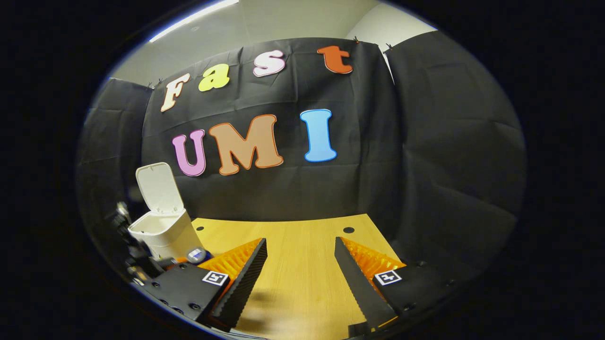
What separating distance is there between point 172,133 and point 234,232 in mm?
872

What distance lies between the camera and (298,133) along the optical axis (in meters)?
0.760

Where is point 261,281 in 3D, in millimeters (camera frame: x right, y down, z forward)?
(-126, 382, 435)

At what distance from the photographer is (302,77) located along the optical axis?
0.672m

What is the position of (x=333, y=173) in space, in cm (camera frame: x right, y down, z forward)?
(19.2, -7.5, 81.4)

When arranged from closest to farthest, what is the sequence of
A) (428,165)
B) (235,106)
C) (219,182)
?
(428,165), (235,106), (219,182)

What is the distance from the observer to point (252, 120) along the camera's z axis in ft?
2.433

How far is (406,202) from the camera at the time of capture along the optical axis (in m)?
0.818

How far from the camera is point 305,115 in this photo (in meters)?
0.733

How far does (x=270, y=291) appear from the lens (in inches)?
15.29

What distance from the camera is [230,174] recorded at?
83.0 centimetres

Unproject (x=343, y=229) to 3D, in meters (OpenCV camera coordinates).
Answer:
(0.235, 0.255, 0.745)

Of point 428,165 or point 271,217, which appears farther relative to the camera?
point 271,217

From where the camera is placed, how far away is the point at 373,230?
689mm

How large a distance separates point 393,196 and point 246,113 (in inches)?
40.86

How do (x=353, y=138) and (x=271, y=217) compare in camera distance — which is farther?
(x=271, y=217)

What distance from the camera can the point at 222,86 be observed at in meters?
0.681

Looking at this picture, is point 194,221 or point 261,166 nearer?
point 261,166

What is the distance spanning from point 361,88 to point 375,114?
0.197 meters

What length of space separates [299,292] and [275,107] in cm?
92.5

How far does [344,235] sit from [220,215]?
2.525 feet

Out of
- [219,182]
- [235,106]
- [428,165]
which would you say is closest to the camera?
[428,165]

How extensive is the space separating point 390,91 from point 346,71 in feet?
0.973
